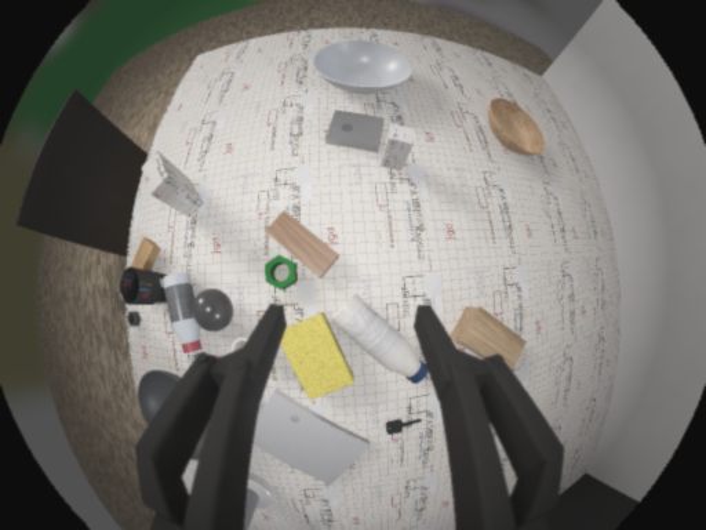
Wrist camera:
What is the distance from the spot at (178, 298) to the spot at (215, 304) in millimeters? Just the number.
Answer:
69
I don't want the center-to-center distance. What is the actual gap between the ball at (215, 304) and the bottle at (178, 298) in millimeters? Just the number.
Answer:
7
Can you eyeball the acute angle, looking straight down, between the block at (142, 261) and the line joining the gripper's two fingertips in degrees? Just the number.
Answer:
62
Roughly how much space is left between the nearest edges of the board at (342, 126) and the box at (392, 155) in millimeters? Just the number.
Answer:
7
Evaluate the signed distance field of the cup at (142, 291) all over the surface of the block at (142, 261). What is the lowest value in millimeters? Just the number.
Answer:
17
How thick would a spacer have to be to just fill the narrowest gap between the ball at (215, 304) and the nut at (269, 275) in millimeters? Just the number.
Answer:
54
